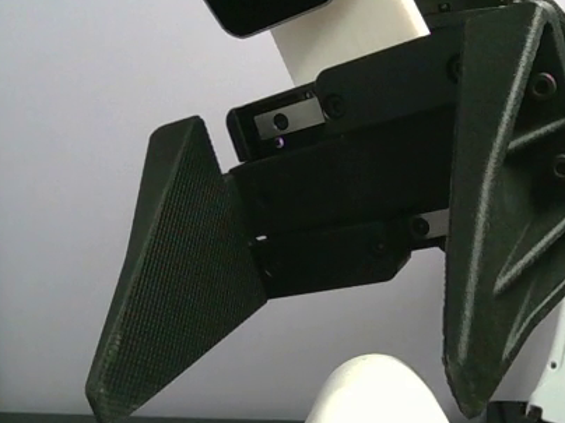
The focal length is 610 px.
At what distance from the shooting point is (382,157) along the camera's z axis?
181 millimetres

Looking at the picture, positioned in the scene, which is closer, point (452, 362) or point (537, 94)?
point (452, 362)

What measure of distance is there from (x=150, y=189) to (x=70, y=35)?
0.720 m

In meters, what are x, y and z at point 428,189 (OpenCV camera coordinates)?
(0.044, -0.007, 0.177)

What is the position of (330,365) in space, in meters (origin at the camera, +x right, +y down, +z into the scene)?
(0.067, 0.206, 0.825)

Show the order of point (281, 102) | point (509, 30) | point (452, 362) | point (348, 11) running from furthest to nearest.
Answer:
point (281, 102), point (348, 11), point (509, 30), point (452, 362)

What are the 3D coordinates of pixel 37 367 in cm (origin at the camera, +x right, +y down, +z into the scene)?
(-34.5, 22.3, 93.9)

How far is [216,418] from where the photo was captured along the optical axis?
32.60 inches

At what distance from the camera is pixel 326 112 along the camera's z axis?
18.0 cm

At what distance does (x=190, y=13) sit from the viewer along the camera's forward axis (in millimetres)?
785

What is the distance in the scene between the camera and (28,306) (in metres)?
0.925

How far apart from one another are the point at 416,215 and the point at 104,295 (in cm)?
76.7

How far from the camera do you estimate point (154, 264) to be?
17.3 centimetres

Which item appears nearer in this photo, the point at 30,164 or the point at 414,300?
the point at 414,300

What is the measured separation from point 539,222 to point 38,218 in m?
0.851

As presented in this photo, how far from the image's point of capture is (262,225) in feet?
0.682

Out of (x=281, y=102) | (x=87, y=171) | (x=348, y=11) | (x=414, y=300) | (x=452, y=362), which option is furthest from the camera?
(x=87, y=171)

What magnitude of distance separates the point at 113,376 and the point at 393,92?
102 mm

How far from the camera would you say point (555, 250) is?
13.6 cm

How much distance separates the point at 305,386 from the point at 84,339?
0.320m

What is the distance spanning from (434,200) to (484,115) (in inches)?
2.15

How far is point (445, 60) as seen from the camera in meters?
0.156
